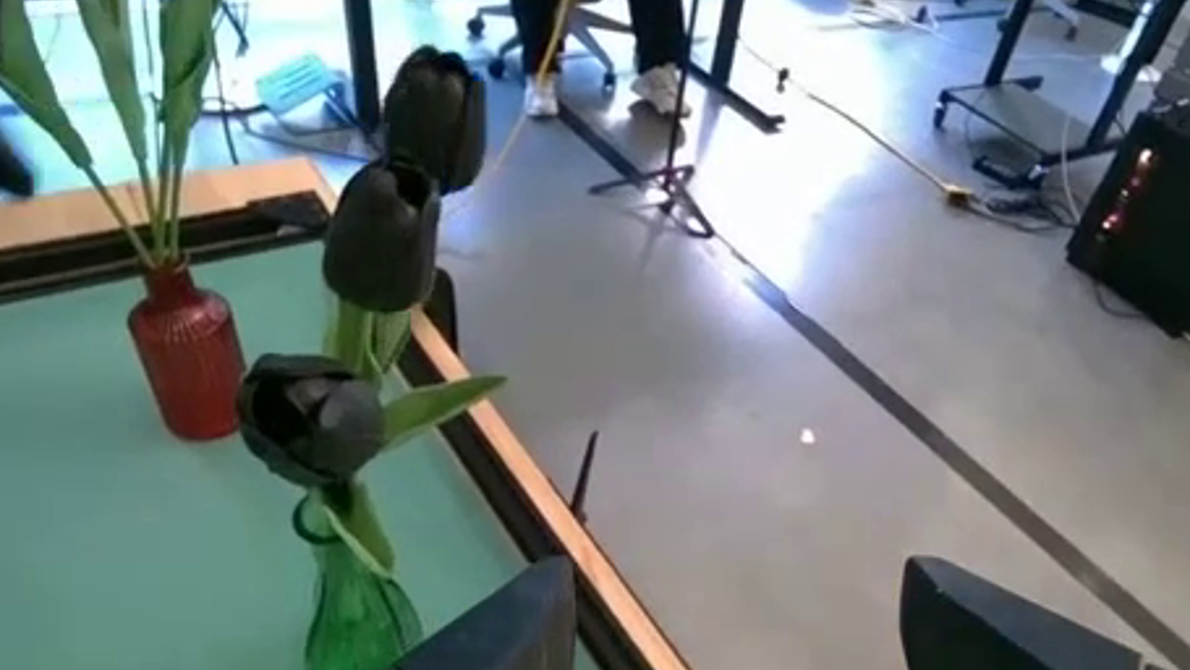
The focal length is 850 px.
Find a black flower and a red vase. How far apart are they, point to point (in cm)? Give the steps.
Black flower: pixel (309, 412), depth ≈ 20.0 cm
Red vase: pixel (181, 328), depth ≈ 52.0 cm
Gap in the image plane ≈ 23.0 cm
Depth gap = 52.0 − 20.0 = 32.0 cm
Distance = √(gap in the image plane² + depth gap²) = √(23.0² + 32.0²) = 39.4 cm
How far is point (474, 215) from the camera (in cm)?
242.6
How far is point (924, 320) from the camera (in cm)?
237.5
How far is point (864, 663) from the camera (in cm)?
155.2
